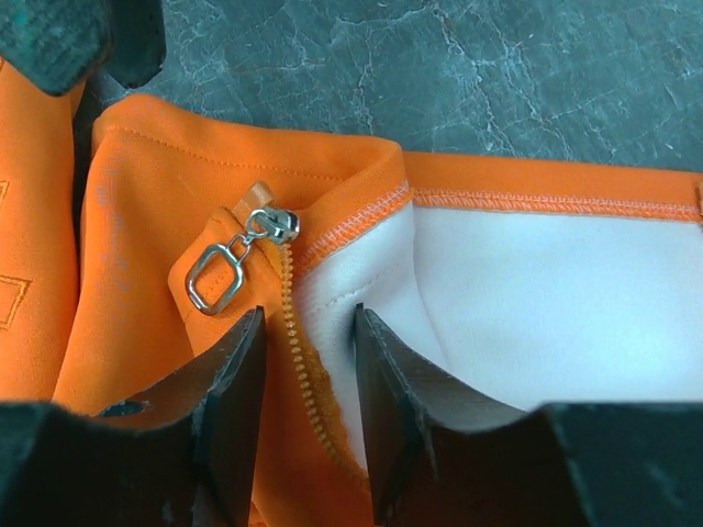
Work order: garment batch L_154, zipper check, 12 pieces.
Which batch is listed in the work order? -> Batch L_154
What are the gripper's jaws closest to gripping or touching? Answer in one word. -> Fabric
Please give distance of point (219, 147) from the silver zipper slider at (275, 225). Round it. -> 6cm
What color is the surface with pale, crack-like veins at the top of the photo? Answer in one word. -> Gray
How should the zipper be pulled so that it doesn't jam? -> Hold the cloth flat beside it and pull the tab gently along the line of the teeth.
Does the gap between the lens and the silver zipper slider at (275, 225) exceed 20cm? True or false? -> false
